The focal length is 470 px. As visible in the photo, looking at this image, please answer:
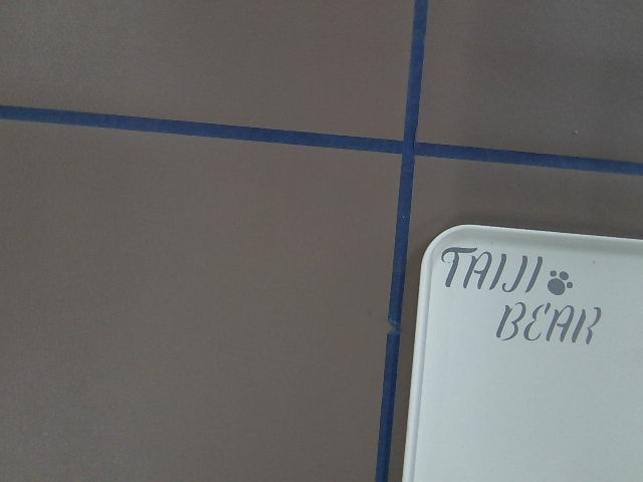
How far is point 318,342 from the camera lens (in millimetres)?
355

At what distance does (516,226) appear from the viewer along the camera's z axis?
1.178ft

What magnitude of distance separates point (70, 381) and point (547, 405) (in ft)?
1.189

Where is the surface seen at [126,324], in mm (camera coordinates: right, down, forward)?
(-146, 61, 348)

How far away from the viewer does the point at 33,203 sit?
342 mm

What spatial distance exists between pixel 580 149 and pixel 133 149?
1.109ft

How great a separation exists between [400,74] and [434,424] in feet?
0.875

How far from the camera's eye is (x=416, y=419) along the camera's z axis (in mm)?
355

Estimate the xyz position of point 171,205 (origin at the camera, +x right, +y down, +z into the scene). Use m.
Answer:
(-0.112, -0.028, 0.346)

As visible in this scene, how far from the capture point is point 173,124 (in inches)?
13.56

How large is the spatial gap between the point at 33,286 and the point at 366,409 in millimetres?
265

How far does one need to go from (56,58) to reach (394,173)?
26.1 centimetres

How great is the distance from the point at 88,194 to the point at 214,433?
0.201m

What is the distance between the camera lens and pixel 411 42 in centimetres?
35.0

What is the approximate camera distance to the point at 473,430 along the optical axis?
35.9cm

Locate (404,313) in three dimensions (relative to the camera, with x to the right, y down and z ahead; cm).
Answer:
(6.3, 5.4, 35.7)

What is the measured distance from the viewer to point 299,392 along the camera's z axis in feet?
1.167

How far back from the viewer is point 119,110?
0.342m
